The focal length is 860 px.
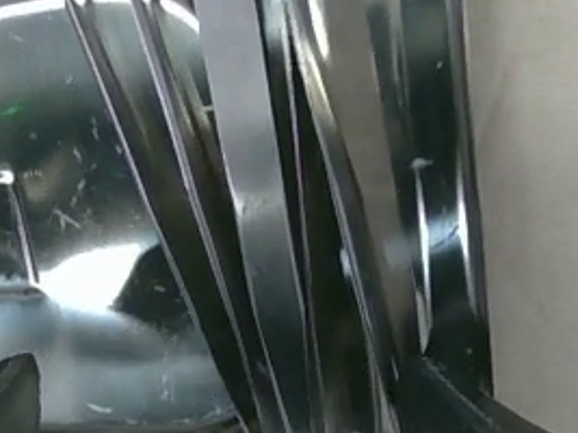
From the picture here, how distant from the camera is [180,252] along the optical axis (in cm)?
15.7

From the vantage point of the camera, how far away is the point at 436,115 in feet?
0.453

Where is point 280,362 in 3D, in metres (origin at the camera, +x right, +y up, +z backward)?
(-0.002, -0.027, -0.154)

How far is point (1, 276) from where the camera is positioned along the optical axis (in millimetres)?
171

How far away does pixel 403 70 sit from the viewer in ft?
0.451

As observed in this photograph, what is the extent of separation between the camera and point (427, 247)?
0.144 m

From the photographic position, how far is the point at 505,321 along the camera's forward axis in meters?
0.151

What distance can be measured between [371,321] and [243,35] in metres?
0.052

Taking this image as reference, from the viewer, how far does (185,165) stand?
0.487 ft

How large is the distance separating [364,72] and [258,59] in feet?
0.056

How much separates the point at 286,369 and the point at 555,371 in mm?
47

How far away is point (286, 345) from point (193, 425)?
30 millimetres

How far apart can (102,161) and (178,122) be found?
0.020 metres

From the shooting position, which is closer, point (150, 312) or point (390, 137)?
point (390, 137)

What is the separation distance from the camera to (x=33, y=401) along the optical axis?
0.141m

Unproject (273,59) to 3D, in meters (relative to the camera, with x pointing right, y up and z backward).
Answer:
(-0.003, 0.025, -0.139)

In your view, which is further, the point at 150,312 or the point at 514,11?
the point at 150,312

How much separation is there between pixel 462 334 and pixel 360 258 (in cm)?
2.2

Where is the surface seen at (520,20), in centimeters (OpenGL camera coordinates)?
(3.6, 3.0, -13.8)

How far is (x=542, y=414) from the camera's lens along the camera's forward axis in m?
0.153
